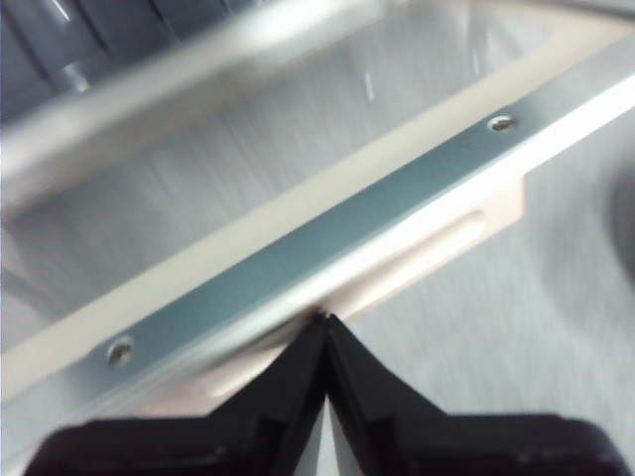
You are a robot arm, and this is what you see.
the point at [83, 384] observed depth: 11.2 cm
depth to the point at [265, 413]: 8.0 cm
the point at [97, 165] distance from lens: 26.2 cm
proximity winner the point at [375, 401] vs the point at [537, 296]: The point at [375, 401]
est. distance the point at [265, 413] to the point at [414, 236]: 6.7 cm
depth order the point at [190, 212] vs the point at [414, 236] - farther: The point at [190, 212]
